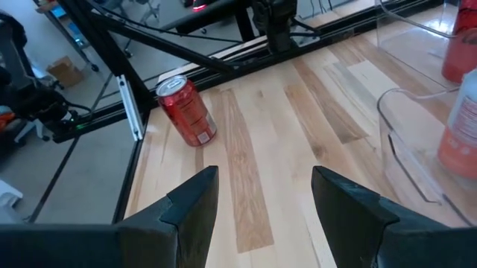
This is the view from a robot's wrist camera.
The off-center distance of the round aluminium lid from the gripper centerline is 12.3 centimeters left.
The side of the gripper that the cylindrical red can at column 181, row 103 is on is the left.
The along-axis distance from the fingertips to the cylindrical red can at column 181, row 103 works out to 28.2 centimeters.
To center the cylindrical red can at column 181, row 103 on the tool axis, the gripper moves 10.7 centimeters left and 3.0 centimeters down.
